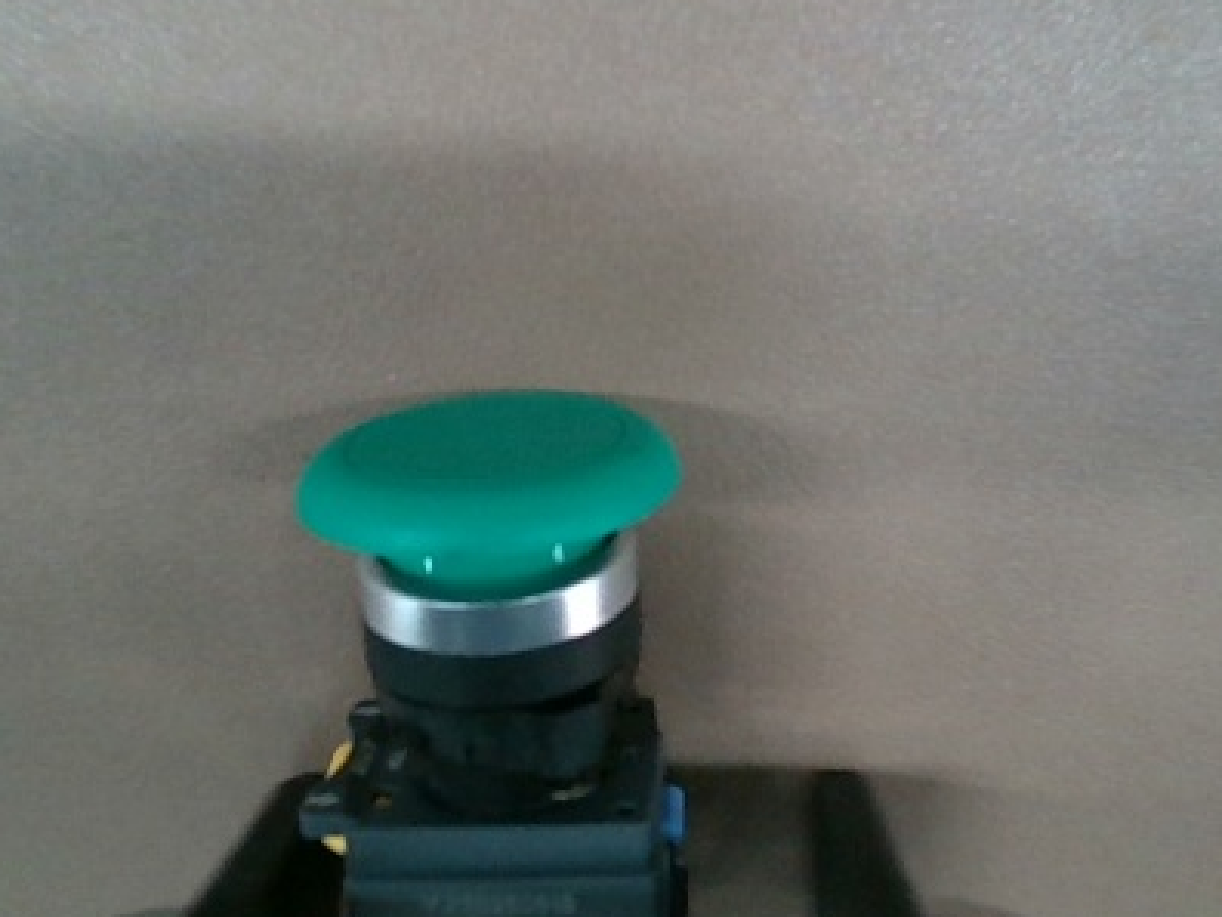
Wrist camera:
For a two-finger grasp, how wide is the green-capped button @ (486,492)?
I'd put it at 3.7 cm.
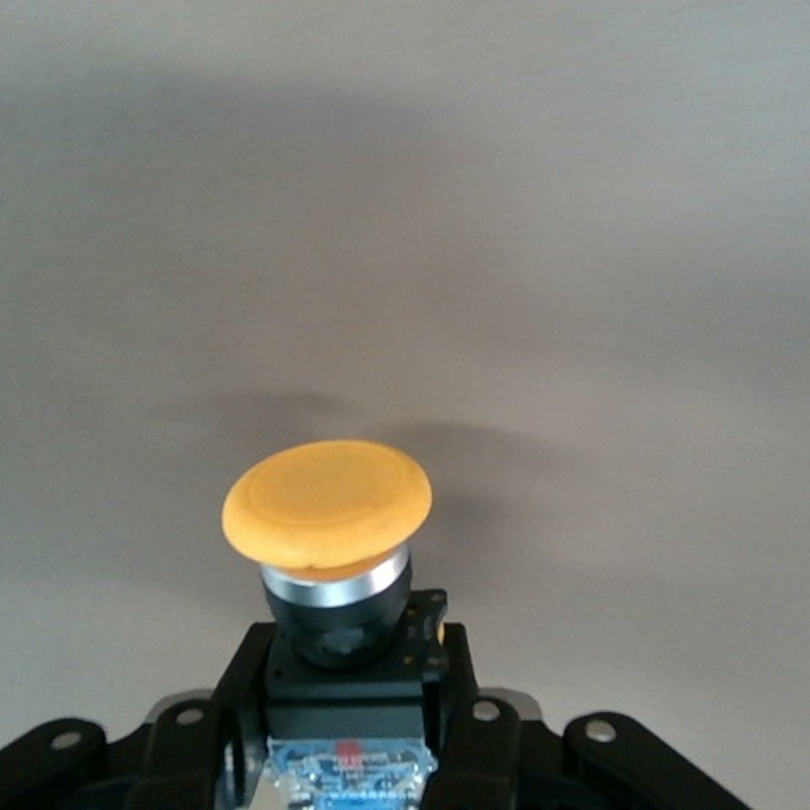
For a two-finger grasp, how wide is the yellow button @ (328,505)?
I'd put it at 3.7 cm.
